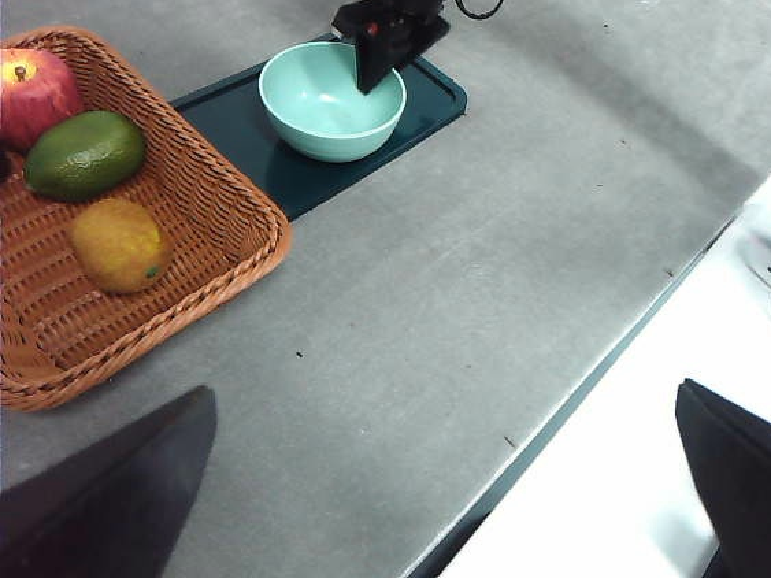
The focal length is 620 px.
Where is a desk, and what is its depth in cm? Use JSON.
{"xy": [452, 277], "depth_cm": 50.1}
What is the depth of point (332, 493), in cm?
38.9
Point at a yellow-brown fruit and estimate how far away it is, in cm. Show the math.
Location: (121, 244)
Edge pixels: (89, 206), (149, 284)
Apparent size = sqrt((149 - 89)^2 + (284 - 206)^2) = 98 px
True size ≈ 6.6 cm
Depth = focal length * true size / apparent size = 620 * 6.6 / 98 = 41.8 cm
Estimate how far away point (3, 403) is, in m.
0.330
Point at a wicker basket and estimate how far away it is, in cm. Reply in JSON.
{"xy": [204, 196], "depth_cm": 45.4}
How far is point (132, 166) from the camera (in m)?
0.461
